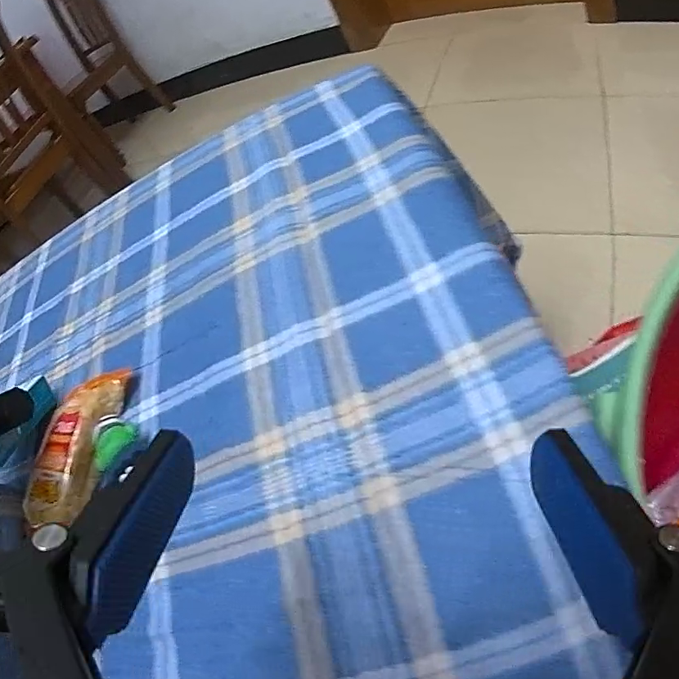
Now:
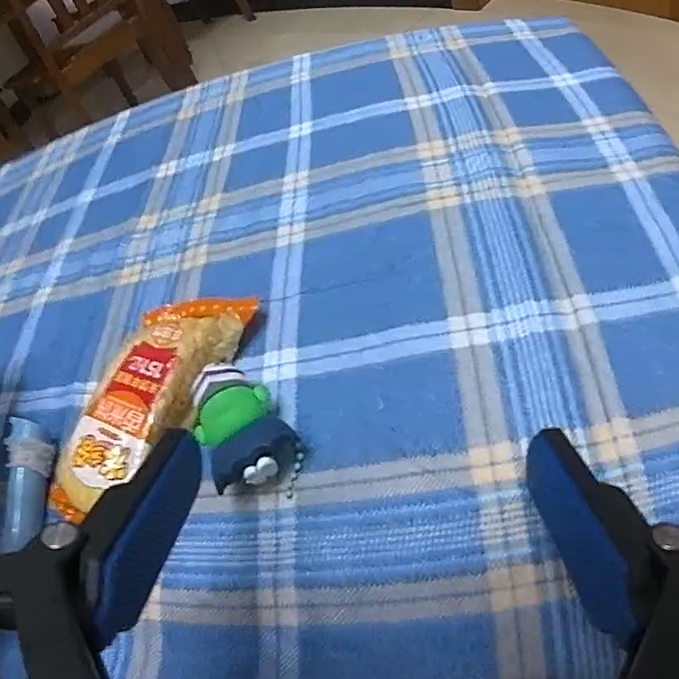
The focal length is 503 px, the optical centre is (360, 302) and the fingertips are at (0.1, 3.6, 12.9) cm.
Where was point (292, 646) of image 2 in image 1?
[165, 593]
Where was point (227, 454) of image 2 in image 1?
[111, 470]
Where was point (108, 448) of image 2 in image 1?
[48, 484]
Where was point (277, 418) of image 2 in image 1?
[144, 443]
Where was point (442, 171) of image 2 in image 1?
[248, 240]
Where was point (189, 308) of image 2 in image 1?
[91, 384]
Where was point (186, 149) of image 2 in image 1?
[90, 265]
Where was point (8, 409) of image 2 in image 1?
out of view
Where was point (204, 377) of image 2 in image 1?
[98, 426]
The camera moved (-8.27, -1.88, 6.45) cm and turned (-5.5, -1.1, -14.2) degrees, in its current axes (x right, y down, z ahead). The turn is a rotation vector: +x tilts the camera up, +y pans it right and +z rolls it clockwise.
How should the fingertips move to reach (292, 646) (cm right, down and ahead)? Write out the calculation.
In image 1: (165, 593)
Lens distortion: significant, but it mostly cancels in the depth
With the camera's turn undone = (165, 593) rotated by (5.5, 1.1, 14.2) degrees = (128, 479)
Shift in y = 479 - 646 = -167 px
Pixels from centre = 479 - 302 = 177 px
Depth = (focal length * move down - pixels from centre * move ahead) / shift = (503 * (-1.88) - 177 * 6.45) / (-167) = (-945.64 - 1141.65) / (-167) = -2087.29 / (-167) = 12.5 cm
Right of the camera ~ -2.0 cm
Down from the camera ~ 10.4 cm
From the fingertips = (right, down, depth) - fingertips = (-2.0, 10.4, 12.5) - (0.1, 3.6, 12.9) = (-2.1, 6.8, -0.4) cm
Between the fingers? no
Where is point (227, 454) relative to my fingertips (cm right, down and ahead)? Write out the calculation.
In image 1: (111, 470)
Lens distortion: too large to triangulate
Estimated depth ~ 14.2 cm
Right of the camera ~ -4.0 cm
Down from the camera ~ 4.5 cm
From the fingertips = (right, down, depth) - fingertips = (-4.0, 4.5, 14.2) - (0.1, 3.6, 12.9) = (-4.1, 0.9, 1.3) cm
Between the fingers? maybe
